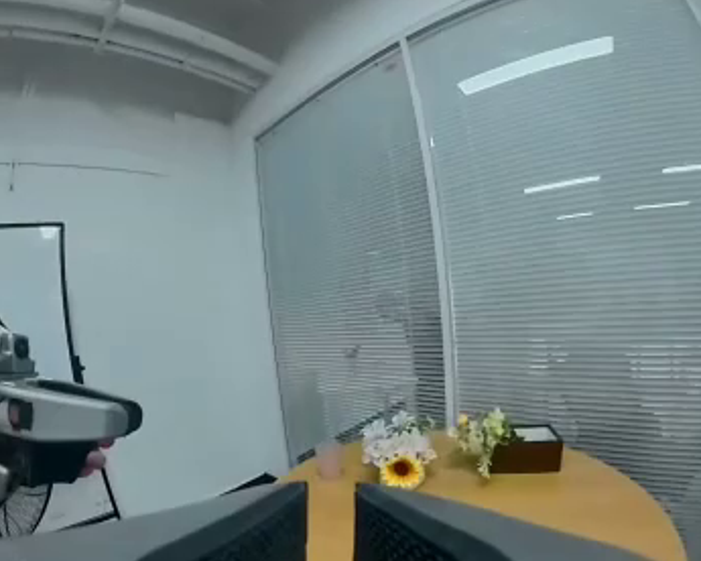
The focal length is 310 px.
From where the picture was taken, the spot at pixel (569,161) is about 89.6 centimetres away.
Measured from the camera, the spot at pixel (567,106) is 89.0 centimetres away.
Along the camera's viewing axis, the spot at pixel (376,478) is 75.4 centimetres out.
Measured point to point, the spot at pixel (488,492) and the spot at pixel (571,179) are 98.0 centimetres apart.
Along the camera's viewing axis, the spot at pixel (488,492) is 62.4 centimetres out.
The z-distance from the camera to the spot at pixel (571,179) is 89.3 centimetres.
